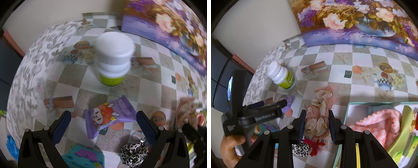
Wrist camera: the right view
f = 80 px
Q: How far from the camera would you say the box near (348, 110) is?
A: It's 15.7 centimetres away.
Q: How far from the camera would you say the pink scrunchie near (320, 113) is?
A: It's 11.0 centimetres away.
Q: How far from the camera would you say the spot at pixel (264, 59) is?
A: It's 53.1 centimetres away.
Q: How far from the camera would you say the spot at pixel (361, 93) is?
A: It's 17.7 centimetres away.
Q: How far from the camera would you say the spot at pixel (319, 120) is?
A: It's 10.2 centimetres away.
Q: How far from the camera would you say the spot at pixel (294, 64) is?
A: It's 31.8 centimetres away.
